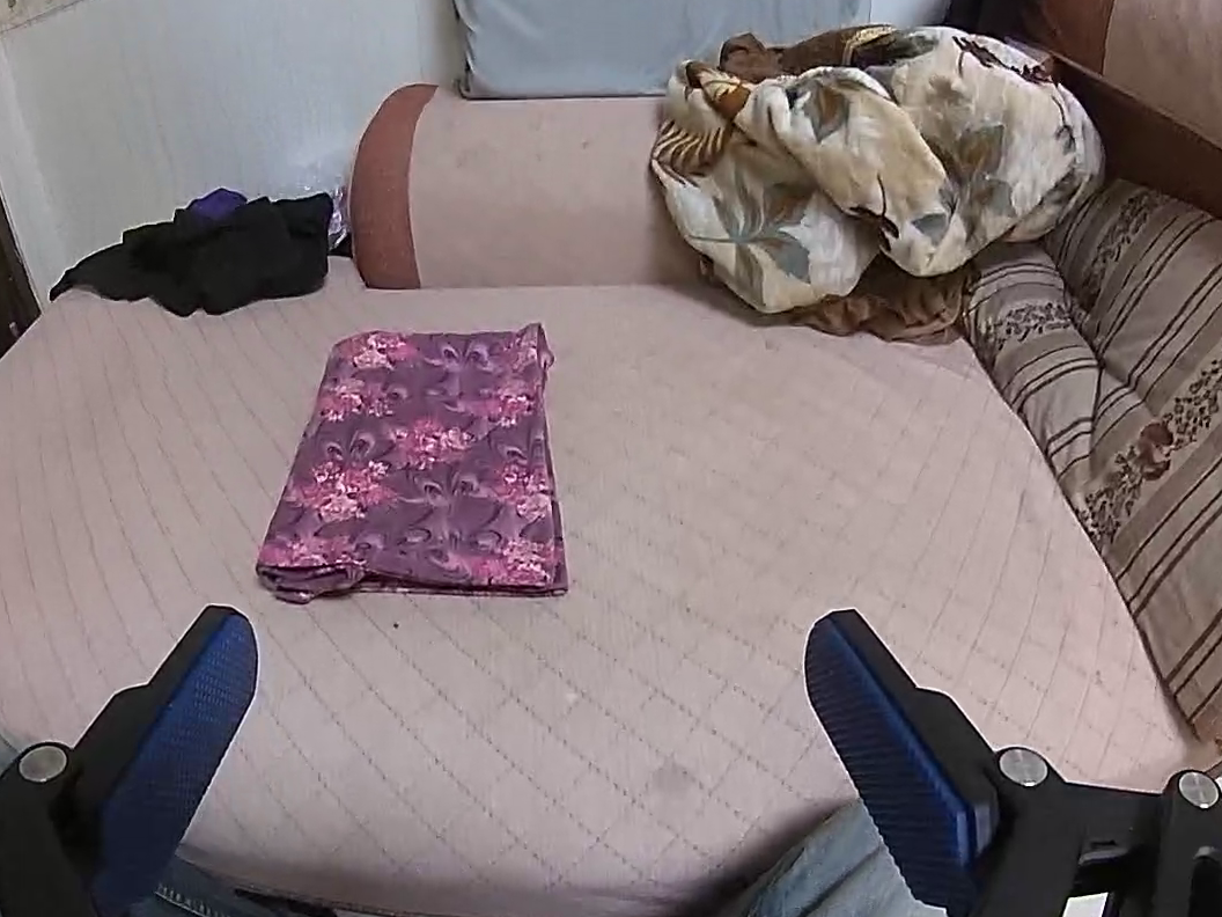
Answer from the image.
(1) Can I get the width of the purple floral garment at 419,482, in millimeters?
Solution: 217
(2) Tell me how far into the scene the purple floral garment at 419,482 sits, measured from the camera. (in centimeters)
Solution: 55.7
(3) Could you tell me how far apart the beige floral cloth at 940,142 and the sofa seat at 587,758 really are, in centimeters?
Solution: 69.5
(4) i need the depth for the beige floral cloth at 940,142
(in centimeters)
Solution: 64.1
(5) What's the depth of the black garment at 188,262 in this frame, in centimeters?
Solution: 86.4
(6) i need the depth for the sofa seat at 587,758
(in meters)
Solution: 0.394
